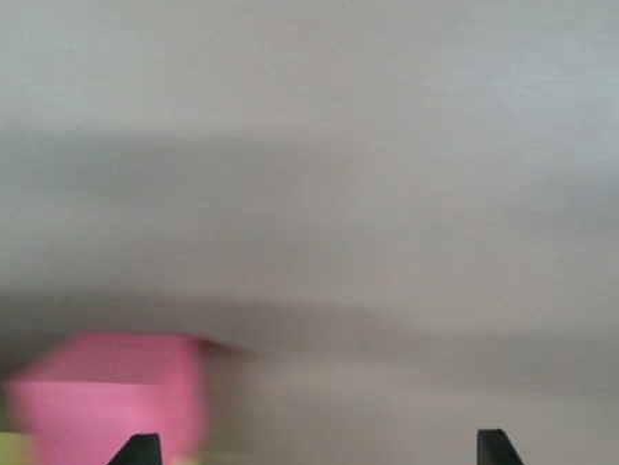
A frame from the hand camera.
Ranking pixel 135,408 and pixel 290,336 by distance from the camera, which comes out farther? Pixel 290,336.
What distance is pixel 542,332 from the camera at? Give it in inches. 10.6 inches.
What's the depth of pixel 99,61 in this frame? Give it in inches. 10.4 inches.
How far is pixel 362,349 from pixel 320,42? Give it in inches. 6.1 inches.
Can you tell how far pixel 362,349 is from the camera? Give it in inches. 11.1 inches.
